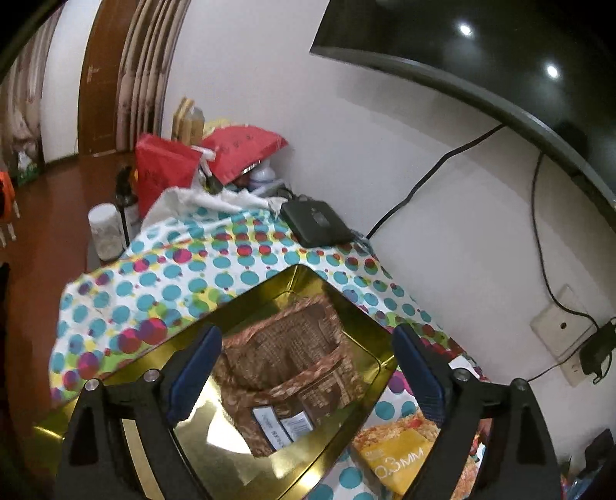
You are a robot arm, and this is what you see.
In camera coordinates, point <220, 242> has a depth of 32.8 centimetres.
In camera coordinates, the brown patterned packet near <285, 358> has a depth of 16.4 centimetres.
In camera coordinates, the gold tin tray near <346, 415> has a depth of 19.8 centimetres.
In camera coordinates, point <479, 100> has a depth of 15.2 centimetres.
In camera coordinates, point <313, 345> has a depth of 18.4 centimetres.
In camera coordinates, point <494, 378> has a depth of 27.1 centimetres.
